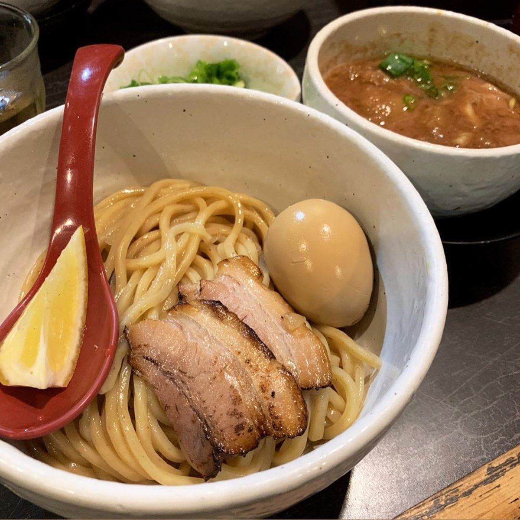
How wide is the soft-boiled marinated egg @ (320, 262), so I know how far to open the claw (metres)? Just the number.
0.041

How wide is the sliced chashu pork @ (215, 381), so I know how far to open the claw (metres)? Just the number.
0.045

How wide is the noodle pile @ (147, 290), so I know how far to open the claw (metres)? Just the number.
0.150

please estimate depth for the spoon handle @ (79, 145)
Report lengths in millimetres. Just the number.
319

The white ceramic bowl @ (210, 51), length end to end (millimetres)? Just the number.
106

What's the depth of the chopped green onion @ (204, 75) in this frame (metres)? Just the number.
0.465

